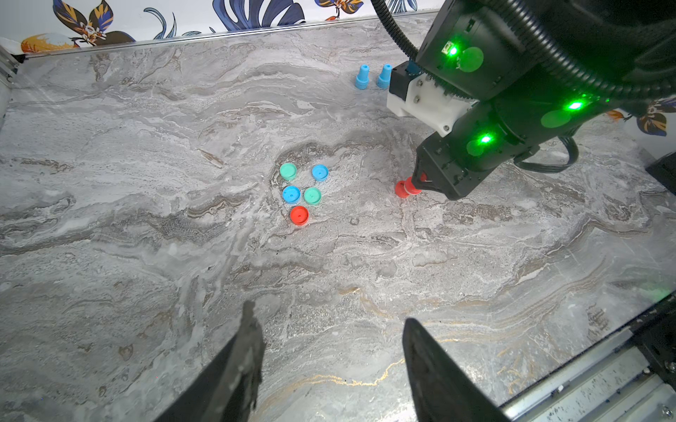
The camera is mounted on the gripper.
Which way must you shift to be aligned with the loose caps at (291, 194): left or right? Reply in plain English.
The loose caps at (291, 194) lie to the gripper's left.
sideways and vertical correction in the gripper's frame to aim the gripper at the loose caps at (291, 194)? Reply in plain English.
In the tool frame, pointing the fingers straight at the loose caps at (291, 194) calls for a shift of 2.4 in to the left and 2.6 in down.
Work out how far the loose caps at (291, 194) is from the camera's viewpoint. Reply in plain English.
The range from the camera to the loose caps at (291, 194) is 14.0 in.
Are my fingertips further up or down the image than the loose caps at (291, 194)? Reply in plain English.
In the image, the fingertips appear further down.
